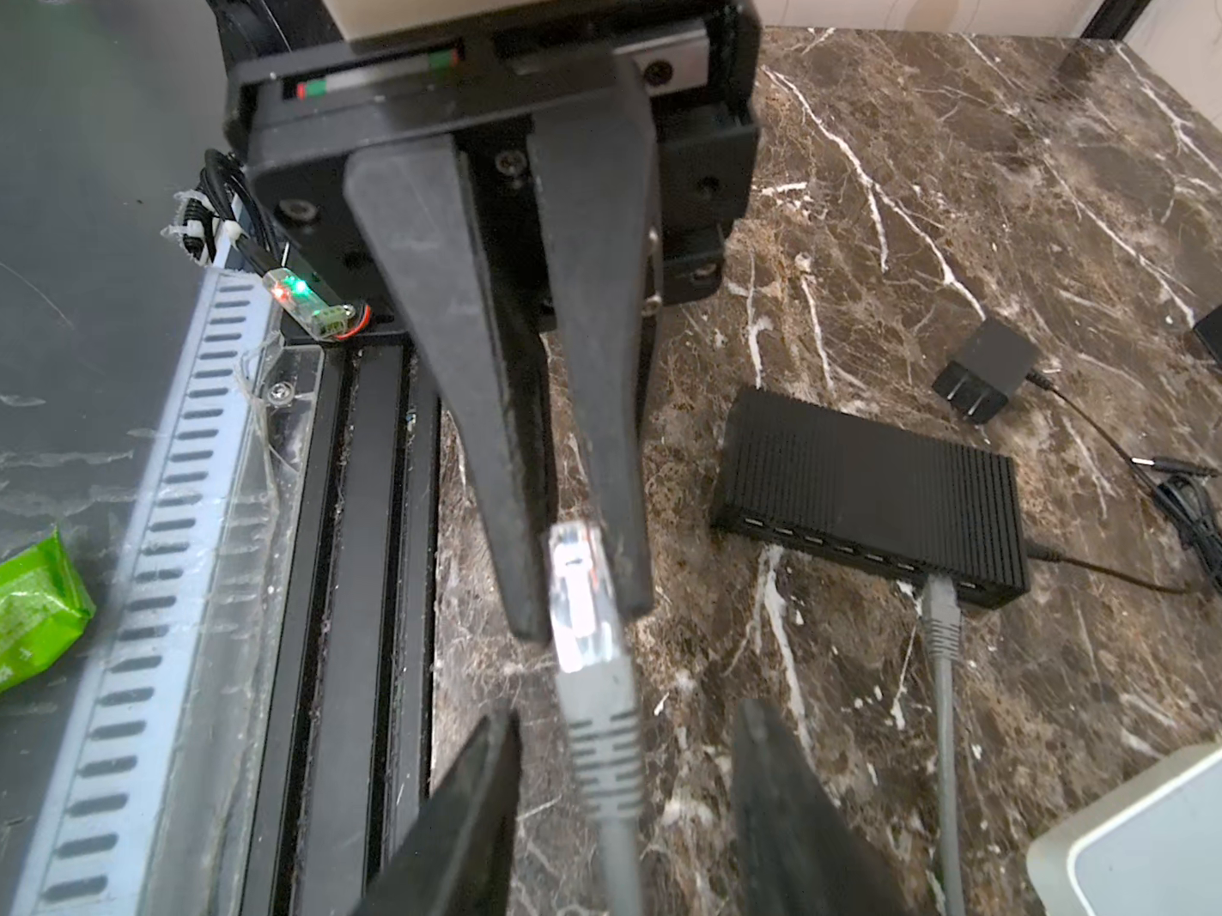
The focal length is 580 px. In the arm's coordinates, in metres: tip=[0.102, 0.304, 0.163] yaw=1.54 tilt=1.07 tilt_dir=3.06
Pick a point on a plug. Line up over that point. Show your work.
Plug: at (575, 591)
Where the gripper would land: (621, 734)
Error right in the picture ≈ -0.010 m
Error up in the picture ≈ 0.018 m
Picture right, in the arm's axes = (cos(yaw), sin(yaw)) = (cos(1.54), sin(1.54)) = (0.031, 1.000)
Picture up, in the arm's axes = (-sin(yaw), cos(yaw)) = (-1.000, 0.031)
Move = error right · picture right + error up · picture up = -0.010 · (0.031, 1.000) + 0.018 · (-1.000, 0.031) = (-0.018, -0.009) m
Goal = tip + move = (0.102, 0.304) + (-0.018, -0.009) = (0.084, 0.295) m
Length of the move = √((-0.018)² + (-0.009)²) = 0.02012 m
Lined up to begin with (within 0.02 m)? 0.02012 ≥ 0.02, so no
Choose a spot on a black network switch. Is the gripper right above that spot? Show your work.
Black network switch: at (875, 476)
Where the gripper would land: (621, 734)
Error right in the picture ≈ 0.135 m
Error up in the picture ≈ 0.118 m
Picture right, in the arm's axes = (cos(yaw), sin(yaw)) = (cos(1.54), sin(1.54)) = (0.031, 1.000)
Picture up, in the arm's axes = (-sin(yaw), cos(yaw)) = (-1.000, 0.031)
Move = error right · picture right + error up · picture up = 0.135 · (0.031, 1.000) + 0.118 · (-1.000, 0.031) = (-0.114, 0.139) m
Goal = tip + move = (0.102, 0.304) + (-0.114, 0.139) = (-0.012, 0.443) m
Length of the move = √((-0.114)² + 0.139²) = 0.180 m
Lined up (within 0.02 m)? 0.180 ≥ 0.02, so no
